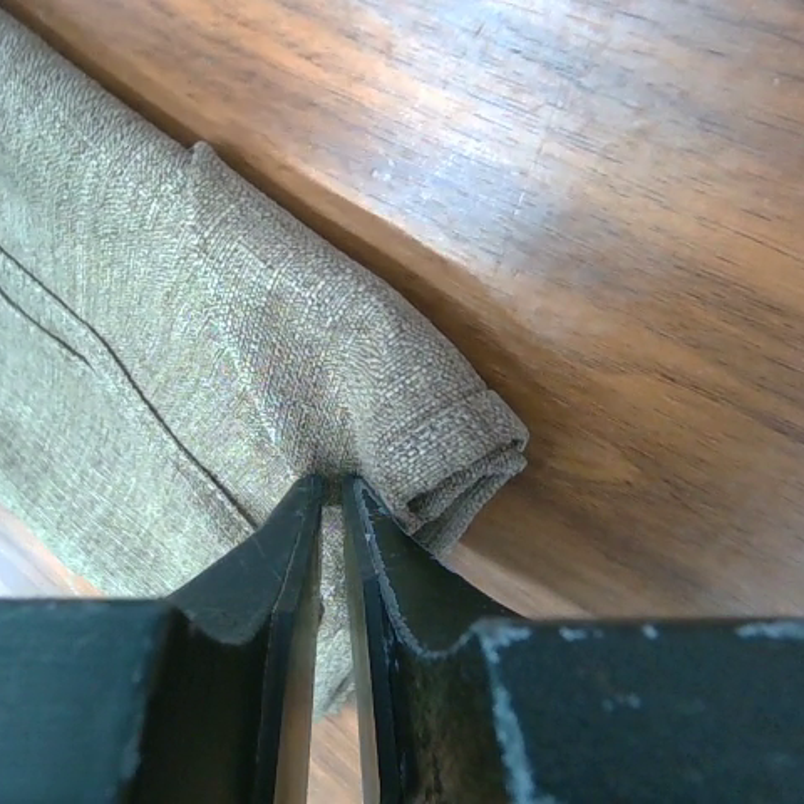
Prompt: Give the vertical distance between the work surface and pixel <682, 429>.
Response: 0.000m

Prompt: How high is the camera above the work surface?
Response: 0.102m

